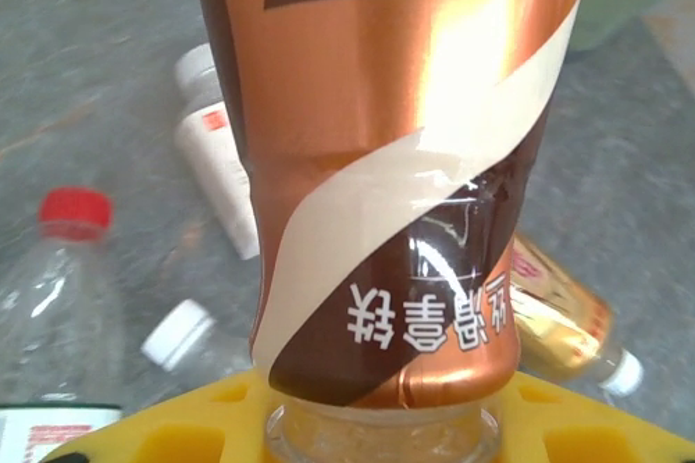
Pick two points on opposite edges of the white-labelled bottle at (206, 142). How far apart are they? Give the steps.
Physical size ≈ 12.6 cm
Edge pixels: (181, 57), (241, 257)
Size in pixels = sqrt((241 - 181)^2 + (257 - 57)^2) = 209 px
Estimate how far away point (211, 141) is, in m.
0.30
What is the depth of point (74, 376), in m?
0.22
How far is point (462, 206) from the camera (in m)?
0.06
